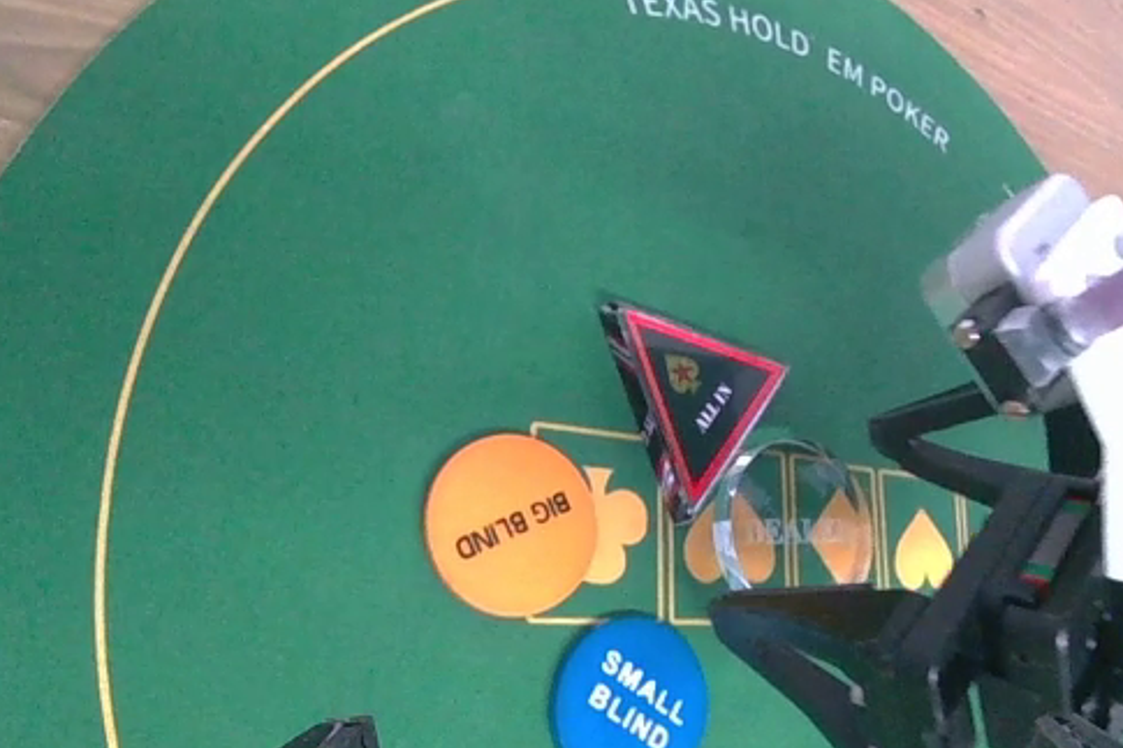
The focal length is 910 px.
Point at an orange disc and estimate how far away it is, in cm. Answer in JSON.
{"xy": [510, 508], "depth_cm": 24.2}
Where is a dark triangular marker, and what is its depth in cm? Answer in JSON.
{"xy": [700, 392], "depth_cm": 27.7}
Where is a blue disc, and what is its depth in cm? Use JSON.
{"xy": [633, 688], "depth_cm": 25.2}
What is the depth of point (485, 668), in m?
0.233
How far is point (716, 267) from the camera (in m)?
0.304
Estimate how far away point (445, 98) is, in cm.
25.9
